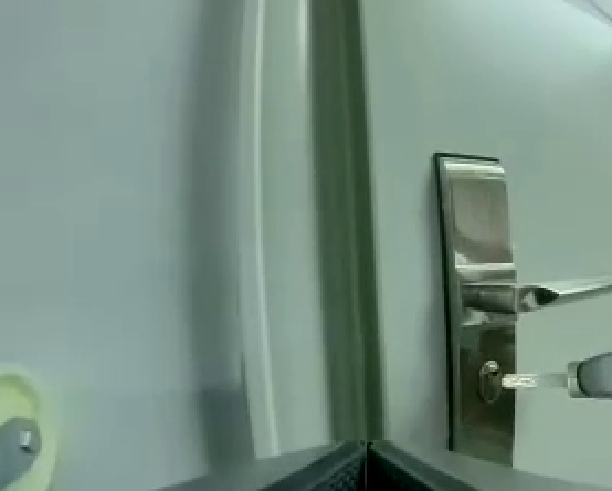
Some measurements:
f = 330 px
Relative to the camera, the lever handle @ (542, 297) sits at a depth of 206 millimeters.
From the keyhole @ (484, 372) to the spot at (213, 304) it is 239 millimeters.
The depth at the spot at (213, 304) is 270 millimeters.
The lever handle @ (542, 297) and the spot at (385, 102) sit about 206 millimeters from each other.
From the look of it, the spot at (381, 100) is 277 millimeters from the camera.
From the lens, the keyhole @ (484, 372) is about 248 millimeters away.
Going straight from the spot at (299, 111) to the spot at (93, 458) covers 358 millimeters.
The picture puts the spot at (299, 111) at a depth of 283 millimeters.
